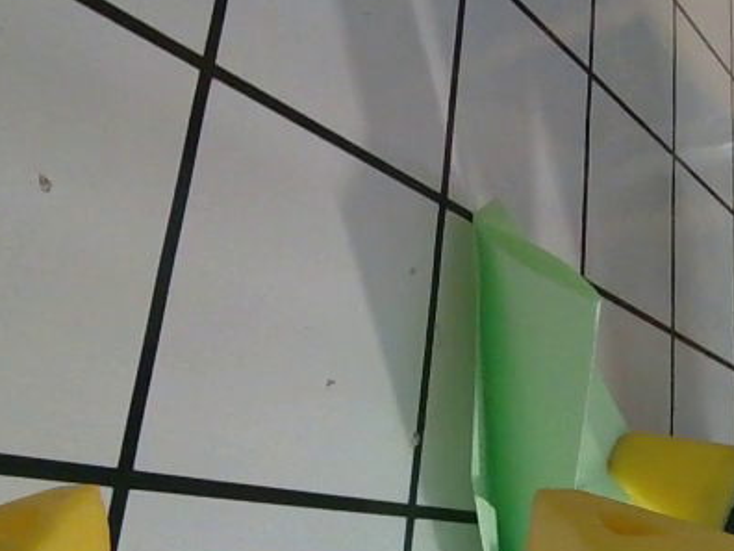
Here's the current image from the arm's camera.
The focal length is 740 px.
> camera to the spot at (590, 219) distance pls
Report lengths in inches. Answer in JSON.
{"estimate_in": 13.1}
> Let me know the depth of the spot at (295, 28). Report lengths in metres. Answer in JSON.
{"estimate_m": 0.204}
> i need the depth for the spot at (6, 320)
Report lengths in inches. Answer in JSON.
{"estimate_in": 5.4}
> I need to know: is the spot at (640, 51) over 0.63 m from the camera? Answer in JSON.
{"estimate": false}
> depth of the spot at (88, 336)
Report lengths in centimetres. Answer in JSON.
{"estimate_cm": 15.1}
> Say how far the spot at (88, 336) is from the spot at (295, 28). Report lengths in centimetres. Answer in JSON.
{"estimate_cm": 10.6}
